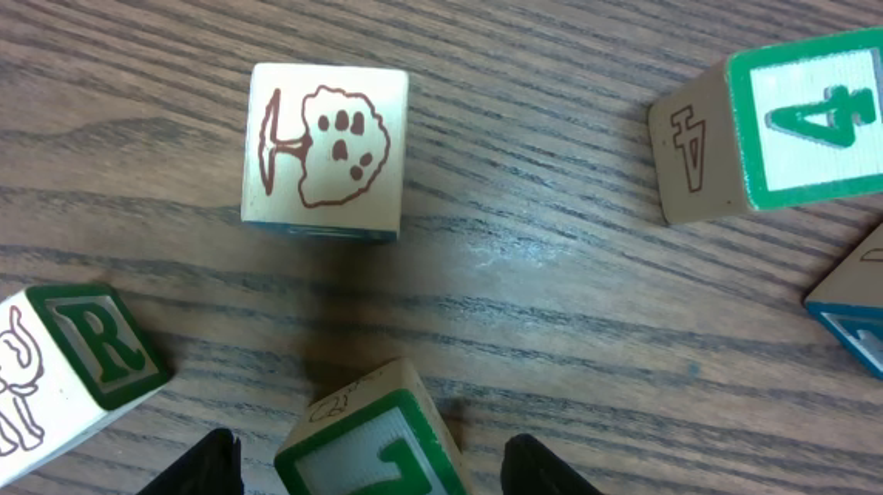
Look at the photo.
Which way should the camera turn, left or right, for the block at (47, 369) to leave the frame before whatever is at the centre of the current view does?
Right.
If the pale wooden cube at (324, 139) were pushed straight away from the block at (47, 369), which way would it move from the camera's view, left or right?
Right.
